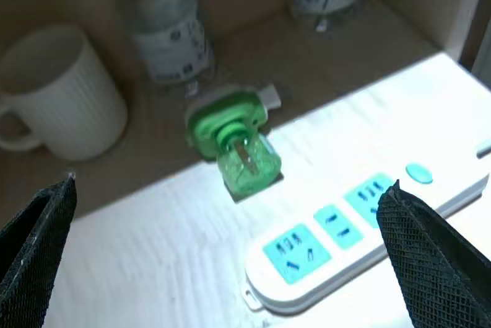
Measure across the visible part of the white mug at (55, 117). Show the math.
Real size ≈ 11.8 cm
Endpoints: (13, 46), (80, 159)
Size in the image = √((80 − 13)² + (159 − 46)²) = 131 px
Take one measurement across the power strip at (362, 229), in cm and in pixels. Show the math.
Real size ≈ 5.5 cm
Endpoints: (335, 188), (381, 258)
Size in the image = √((381 − 335)² + (258 − 188)²) = 84 px
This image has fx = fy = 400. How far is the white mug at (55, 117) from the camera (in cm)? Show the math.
Depth = focal length × real size / size in the image = 400 × 11.8 / 131 = 36.0 cm
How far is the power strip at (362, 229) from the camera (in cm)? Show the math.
Depth = focal length × real size / size in the image = 400 × 5.5 / 84 = 26.2 cm
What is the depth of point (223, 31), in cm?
42.8
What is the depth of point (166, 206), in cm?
34.9
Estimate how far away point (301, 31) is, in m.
0.409
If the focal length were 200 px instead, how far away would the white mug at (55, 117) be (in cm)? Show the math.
Depth = focal length × real size / size in the image = 200 × 11.8 / 131 = 18.0 cm
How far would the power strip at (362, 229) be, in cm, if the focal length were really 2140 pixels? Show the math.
Depth = focal length × real size / size in the image = 2140 × 5.5 / 84 = 140.1 cm
